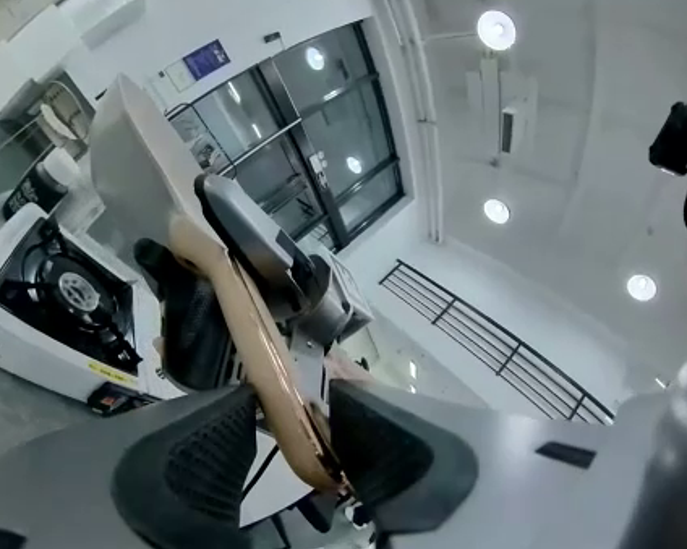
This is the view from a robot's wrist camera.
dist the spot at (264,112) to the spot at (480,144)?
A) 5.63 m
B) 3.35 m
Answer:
B)
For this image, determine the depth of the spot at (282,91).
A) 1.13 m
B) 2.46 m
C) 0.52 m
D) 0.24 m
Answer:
B)
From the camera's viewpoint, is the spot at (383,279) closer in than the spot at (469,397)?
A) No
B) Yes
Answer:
A)
